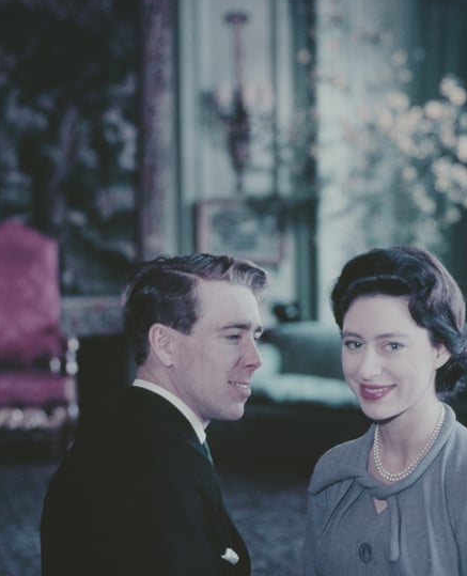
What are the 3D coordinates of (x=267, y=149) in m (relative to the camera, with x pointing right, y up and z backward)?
(0.25, 1.00, -8.49)

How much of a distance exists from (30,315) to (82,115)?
1566mm

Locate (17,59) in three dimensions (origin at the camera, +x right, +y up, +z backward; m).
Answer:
(-1.52, 1.61, -8.37)

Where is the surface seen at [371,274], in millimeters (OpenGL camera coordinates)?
(205, 20, -1729)

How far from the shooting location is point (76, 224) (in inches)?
331

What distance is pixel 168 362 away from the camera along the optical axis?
188 cm

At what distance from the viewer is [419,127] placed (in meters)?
7.90

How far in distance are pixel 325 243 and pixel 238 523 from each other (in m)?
3.07

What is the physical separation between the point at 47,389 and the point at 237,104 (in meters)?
2.51

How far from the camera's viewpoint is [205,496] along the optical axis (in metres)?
1.76

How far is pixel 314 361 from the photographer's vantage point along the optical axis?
7.45 meters

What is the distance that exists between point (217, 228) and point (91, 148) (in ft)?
3.51

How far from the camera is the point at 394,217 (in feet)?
28.0

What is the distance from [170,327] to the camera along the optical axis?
1870 mm

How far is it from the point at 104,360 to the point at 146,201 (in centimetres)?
121

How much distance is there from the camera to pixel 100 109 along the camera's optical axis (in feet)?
27.7

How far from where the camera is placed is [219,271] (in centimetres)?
188

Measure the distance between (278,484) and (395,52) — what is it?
3501mm
